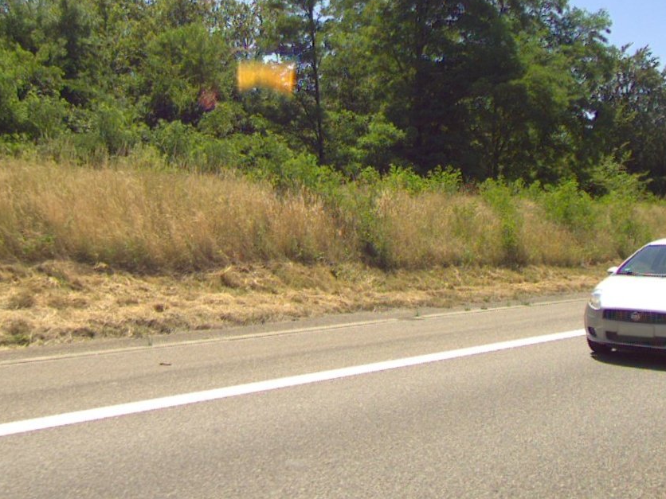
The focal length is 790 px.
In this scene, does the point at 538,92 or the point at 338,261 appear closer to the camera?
the point at 338,261

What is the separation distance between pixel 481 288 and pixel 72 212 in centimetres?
971

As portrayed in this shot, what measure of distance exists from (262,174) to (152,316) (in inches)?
306

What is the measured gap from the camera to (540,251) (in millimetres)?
24534

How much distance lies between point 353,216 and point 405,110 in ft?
90.7

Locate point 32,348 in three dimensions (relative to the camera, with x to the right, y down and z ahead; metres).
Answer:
(-3.80, 1.21, 9.60)

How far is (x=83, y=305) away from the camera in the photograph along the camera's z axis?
38.1 ft

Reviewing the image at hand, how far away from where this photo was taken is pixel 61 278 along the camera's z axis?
11924mm

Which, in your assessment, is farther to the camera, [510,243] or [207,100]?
[207,100]

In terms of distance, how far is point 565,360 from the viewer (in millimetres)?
9615

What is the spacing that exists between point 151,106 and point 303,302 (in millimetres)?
24319

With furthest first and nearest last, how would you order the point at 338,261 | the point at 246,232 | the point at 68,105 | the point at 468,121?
the point at 468,121, the point at 68,105, the point at 338,261, the point at 246,232

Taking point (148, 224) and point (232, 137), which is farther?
point (232, 137)

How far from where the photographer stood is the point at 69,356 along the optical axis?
9.03 meters

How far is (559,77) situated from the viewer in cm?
4587

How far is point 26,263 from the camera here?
470 inches

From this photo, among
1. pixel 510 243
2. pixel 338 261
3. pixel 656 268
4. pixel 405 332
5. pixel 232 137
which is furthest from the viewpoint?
pixel 232 137

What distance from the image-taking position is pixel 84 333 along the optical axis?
10.5 meters

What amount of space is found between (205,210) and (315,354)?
7.20 metres

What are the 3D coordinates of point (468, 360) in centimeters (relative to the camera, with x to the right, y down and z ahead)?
(153, 123, 953)

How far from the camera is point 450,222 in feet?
73.6

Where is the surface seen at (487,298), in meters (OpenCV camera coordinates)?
(3.30, 1.03, 18.15)

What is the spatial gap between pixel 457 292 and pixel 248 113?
2406 cm
